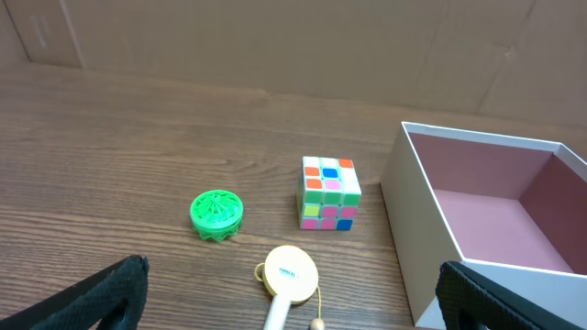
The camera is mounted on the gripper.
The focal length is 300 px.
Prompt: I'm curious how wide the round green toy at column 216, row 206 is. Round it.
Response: 0.05 m

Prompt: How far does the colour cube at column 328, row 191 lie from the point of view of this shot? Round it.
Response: 0.29 m

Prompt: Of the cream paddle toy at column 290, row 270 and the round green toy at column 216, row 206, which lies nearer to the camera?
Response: the cream paddle toy

